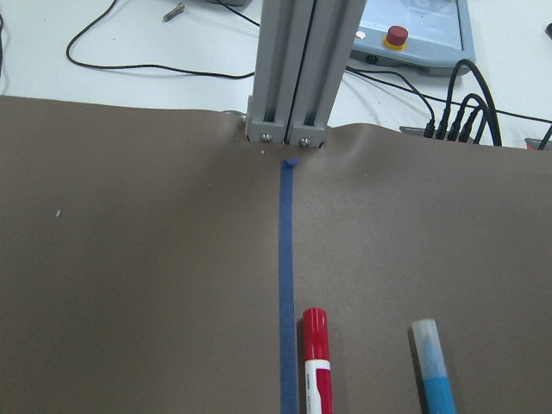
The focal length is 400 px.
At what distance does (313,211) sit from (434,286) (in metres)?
0.103

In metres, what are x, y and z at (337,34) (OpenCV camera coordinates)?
(0.040, -0.114, 0.263)

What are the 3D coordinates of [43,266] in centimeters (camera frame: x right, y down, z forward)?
(-14.9, 3.7, 25.7)

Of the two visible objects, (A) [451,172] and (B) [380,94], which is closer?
(A) [451,172]

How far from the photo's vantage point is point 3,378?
219mm

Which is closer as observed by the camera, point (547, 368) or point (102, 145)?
point (547, 368)

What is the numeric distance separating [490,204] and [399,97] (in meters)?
0.281

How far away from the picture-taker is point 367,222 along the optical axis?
311 millimetres

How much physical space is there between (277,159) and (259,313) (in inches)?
5.15

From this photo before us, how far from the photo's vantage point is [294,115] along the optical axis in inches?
12.49

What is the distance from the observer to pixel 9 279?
0.818 ft

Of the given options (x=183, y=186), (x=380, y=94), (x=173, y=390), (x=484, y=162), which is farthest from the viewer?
(x=380, y=94)

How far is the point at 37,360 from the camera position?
0.227 m

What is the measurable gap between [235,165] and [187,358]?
15.2 centimetres

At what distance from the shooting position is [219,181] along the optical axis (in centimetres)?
31.3

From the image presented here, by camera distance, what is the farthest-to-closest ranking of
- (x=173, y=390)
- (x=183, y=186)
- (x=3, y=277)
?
(x=183, y=186), (x=3, y=277), (x=173, y=390)

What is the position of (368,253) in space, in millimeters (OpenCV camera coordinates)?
(68, 33, 296)

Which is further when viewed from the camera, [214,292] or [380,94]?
[380,94]

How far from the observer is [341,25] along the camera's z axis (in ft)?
0.847

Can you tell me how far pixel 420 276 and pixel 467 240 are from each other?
0.058 metres

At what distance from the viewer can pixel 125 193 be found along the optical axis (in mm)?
296

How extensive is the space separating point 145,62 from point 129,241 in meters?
0.356

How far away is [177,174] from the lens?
1.021ft
